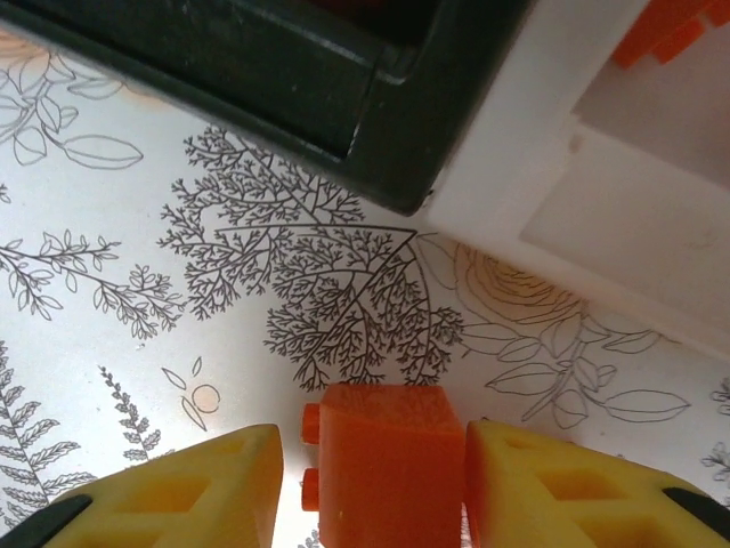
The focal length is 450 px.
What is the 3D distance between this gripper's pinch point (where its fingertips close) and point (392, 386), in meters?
0.019

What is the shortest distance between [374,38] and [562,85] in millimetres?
27

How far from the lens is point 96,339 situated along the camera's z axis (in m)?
0.114

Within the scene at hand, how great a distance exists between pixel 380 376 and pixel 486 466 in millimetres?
39

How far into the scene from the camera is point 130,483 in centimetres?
6.7

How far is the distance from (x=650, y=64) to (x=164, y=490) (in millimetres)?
135

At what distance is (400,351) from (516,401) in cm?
3.1

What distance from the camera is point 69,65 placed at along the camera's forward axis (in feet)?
0.367

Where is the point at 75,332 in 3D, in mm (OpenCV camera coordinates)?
(-76, 15, 114)

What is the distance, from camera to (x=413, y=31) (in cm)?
6.0

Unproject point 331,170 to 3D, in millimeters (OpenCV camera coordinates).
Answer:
(-7, -18, 78)

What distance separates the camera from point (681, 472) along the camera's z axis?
0.110 m

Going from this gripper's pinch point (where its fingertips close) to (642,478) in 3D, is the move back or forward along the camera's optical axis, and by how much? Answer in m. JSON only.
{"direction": "back", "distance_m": 0.028}

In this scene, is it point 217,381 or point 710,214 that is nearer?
point 710,214

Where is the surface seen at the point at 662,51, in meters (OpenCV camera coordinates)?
(0.066, -0.050, 0.099)

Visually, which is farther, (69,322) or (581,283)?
(69,322)

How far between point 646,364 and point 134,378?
0.426 feet

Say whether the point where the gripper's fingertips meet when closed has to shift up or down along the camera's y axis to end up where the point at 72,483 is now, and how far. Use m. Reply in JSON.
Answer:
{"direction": "down", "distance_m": 0.019}

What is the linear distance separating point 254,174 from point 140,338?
2.02 inches

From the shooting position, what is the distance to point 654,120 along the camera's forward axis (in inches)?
4.15

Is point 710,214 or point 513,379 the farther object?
point 513,379

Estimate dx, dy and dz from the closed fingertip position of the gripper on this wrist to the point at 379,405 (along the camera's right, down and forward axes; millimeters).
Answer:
(1, -7, 3)

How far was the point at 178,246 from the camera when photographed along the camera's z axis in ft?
0.369

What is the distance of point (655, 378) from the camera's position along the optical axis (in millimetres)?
110

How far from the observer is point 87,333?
0.114 meters
